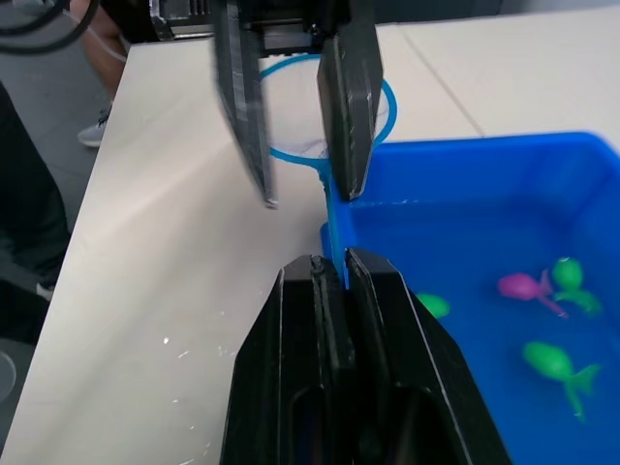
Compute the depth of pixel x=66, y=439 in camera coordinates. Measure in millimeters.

Approximately 210 mm.

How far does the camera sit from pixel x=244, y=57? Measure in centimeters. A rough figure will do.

Approximately 11 cm.

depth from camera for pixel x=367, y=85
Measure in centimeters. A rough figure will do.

Approximately 11 cm.

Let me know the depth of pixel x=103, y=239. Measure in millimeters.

Approximately 300 mm.

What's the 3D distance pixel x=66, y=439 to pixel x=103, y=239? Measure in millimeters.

Approximately 145 mm.

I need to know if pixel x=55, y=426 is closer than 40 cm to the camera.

Yes.

